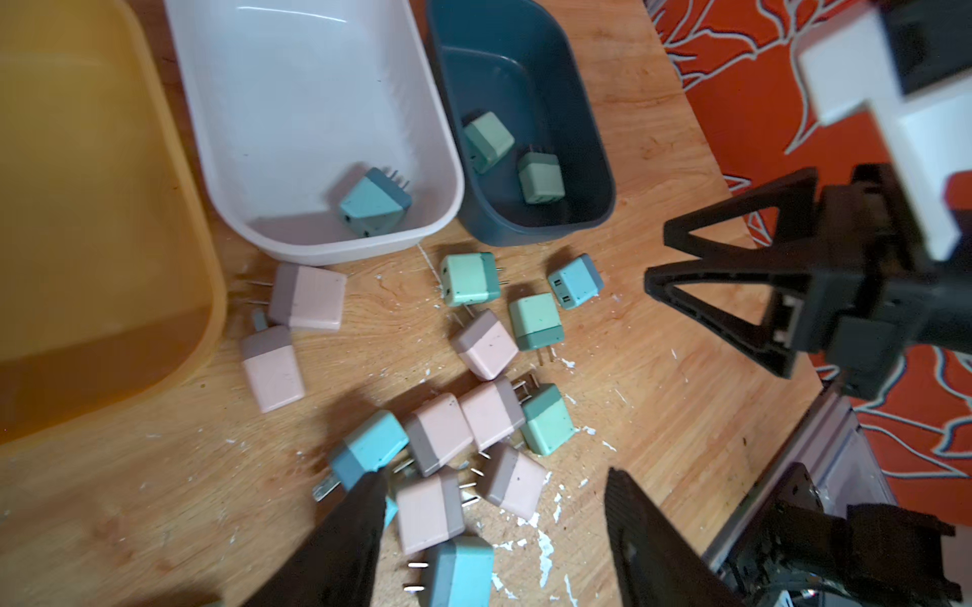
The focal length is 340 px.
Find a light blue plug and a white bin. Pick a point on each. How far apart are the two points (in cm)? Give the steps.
Light blue plug: pixel (376, 203), depth ≈ 27.1 cm
White bin: pixel (312, 93), depth ≈ 29.8 cm
Offset across the image ≈ 11.7 cm
Depth offset = 29.8 - 27.1 = 2.7 cm
Straight-line distance = √(offset across the image² + depth offset²) = √(11.7² + 2.7²) = 12.0 cm
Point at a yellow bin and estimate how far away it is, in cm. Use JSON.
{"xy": [113, 302], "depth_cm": 21.1}
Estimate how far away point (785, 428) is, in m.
0.481
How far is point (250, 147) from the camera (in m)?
0.266
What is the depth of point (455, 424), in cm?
25.9
